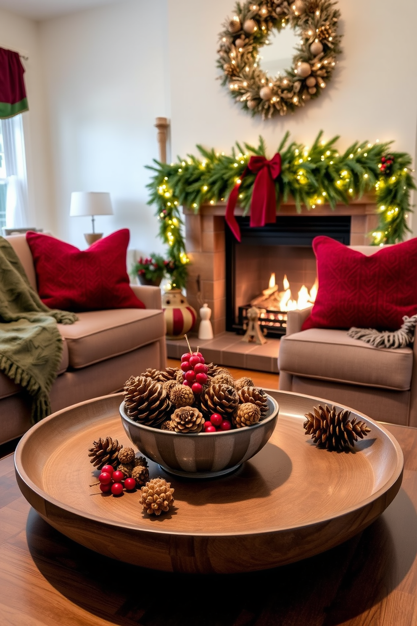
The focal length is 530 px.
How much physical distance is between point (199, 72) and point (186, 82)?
12 centimetres

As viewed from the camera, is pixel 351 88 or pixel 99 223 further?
pixel 99 223

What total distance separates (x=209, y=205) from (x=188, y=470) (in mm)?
2886

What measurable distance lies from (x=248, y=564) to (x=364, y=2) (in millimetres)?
3180

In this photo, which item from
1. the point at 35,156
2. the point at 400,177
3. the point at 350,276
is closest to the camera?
the point at 350,276

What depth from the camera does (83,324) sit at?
2467 millimetres

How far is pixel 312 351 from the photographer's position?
2234mm

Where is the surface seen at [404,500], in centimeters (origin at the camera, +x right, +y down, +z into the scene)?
(38, 36, 103)

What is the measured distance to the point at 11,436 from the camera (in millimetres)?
2035

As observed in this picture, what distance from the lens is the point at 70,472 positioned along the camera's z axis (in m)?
1.06

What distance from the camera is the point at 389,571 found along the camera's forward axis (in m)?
0.83

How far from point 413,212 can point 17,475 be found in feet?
8.96

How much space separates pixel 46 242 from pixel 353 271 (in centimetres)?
156

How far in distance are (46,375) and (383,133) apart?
2283 millimetres

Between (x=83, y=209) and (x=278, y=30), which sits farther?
(x=83, y=209)

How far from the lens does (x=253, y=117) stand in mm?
3428

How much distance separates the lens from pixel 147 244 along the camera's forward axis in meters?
4.61

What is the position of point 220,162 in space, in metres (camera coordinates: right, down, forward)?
(0.08, -0.99, 3.48)

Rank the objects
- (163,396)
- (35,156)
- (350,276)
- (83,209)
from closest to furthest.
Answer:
(163,396), (350,276), (83,209), (35,156)

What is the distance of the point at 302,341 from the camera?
2275 mm

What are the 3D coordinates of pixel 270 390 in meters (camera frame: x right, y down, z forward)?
(0.17, 0.21, 1.46)

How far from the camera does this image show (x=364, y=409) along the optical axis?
86.4 inches
